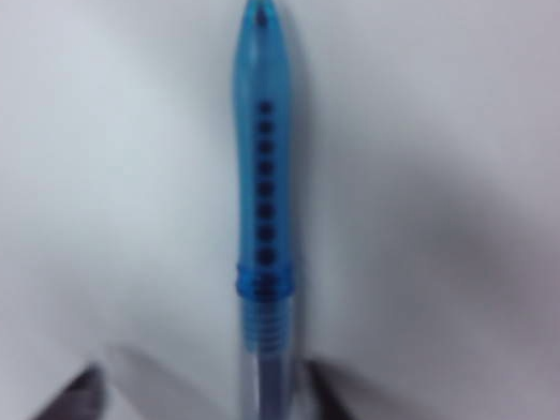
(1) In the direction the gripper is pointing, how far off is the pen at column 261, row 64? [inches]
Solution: 0.6 inches
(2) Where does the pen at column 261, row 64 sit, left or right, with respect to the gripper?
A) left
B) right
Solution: B
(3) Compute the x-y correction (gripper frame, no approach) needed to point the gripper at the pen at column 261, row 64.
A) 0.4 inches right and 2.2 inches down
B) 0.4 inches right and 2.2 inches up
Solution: B
